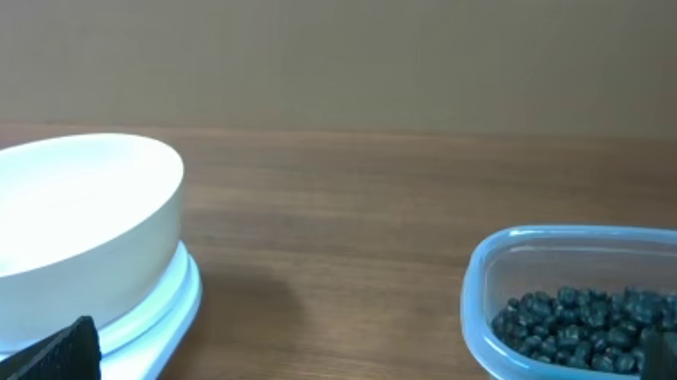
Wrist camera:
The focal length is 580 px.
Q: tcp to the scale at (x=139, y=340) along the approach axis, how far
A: 0.181 m.
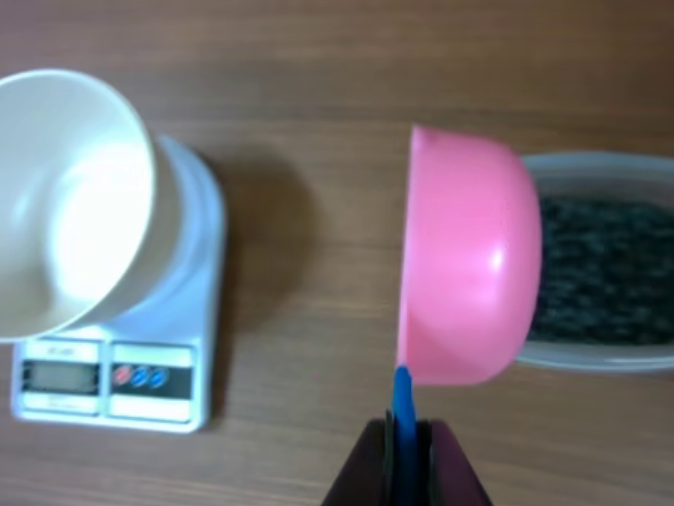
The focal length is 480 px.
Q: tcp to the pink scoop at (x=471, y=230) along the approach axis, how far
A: 0.028 m.
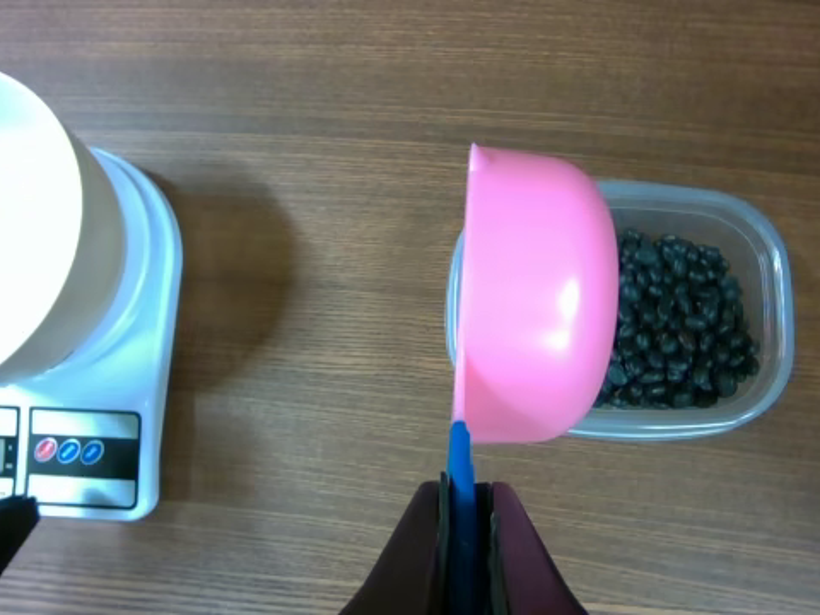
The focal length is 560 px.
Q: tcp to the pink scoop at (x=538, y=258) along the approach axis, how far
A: 0.029 m.
